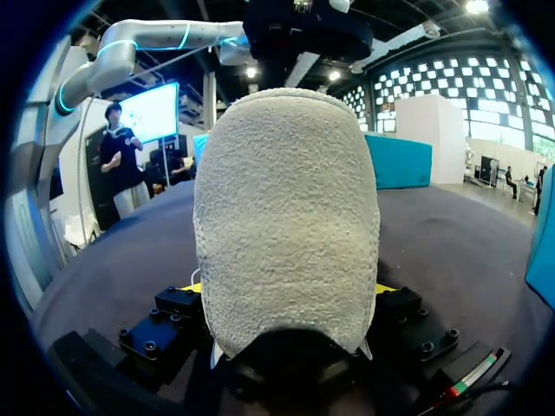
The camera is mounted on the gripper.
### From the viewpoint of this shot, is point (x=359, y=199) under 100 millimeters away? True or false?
true

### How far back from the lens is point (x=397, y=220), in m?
0.251 meters

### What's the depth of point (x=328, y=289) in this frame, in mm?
53 millimeters

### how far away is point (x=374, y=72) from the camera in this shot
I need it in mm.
4520 millimeters

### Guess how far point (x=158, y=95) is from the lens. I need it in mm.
1303 millimeters

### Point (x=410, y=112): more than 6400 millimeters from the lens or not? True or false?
false

